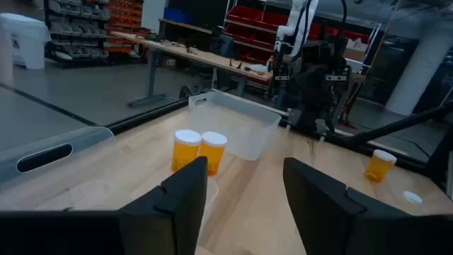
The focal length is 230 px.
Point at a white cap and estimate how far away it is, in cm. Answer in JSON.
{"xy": [187, 137], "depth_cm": 38.0}
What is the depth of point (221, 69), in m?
2.19
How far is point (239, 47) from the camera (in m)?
3.66
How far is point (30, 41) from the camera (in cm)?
302.5
